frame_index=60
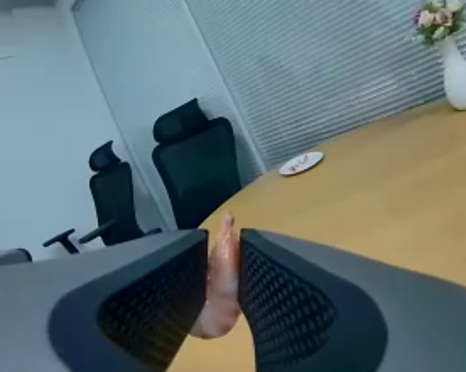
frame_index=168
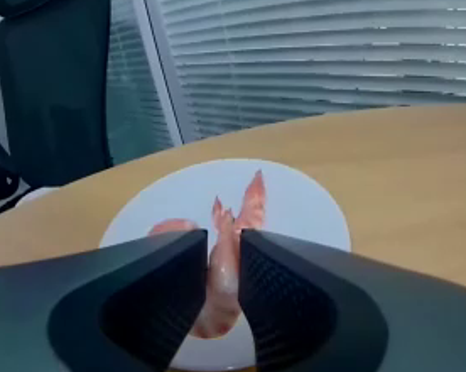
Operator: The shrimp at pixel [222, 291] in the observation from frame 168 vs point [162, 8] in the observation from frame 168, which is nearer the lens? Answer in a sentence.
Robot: Between the shrimp at pixel [222, 291] in the observation from frame 168 and point [162, 8] in the observation from frame 168, the lens is nearest to the shrimp at pixel [222, 291] in the observation from frame 168.
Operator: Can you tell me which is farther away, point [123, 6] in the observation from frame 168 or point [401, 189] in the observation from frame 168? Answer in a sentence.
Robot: Between point [401, 189] in the observation from frame 168 and point [123, 6] in the observation from frame 168, the one that lies farther from the camera is point [123, 6] in the observation from frame 168.
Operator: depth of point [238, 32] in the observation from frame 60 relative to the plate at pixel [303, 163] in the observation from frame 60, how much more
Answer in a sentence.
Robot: The front-to-back separation from the plate at pixel [303, 163] in the observation from frame 60 back to point [238, 32] in the observation from frame 60 is 6.3 inches.
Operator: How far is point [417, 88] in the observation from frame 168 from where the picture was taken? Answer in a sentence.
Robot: In camera coordinates, point [417, 88] in the observation from frame 168 has a depth of 10.9 inches.
